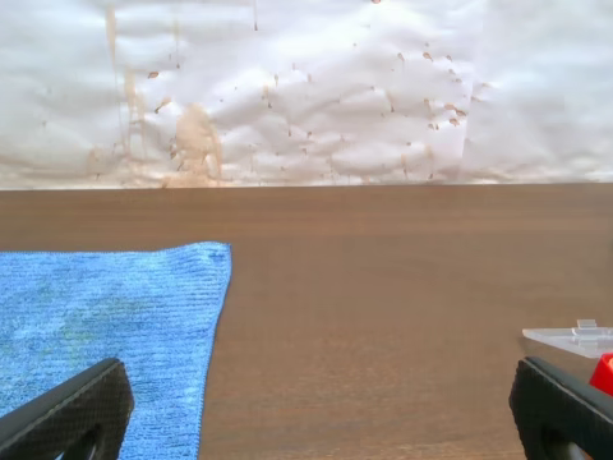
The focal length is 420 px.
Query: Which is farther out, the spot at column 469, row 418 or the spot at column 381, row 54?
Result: The spot at column 381, row 54.
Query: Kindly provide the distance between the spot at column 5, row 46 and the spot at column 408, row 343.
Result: Around 59.4 centimeters.
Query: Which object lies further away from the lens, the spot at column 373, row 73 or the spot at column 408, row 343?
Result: The spot at column 373, row 73.
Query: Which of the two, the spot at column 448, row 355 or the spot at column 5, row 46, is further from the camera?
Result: The spot at column 5, row 46.
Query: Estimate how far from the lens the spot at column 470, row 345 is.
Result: Around 34.2 centimeters.
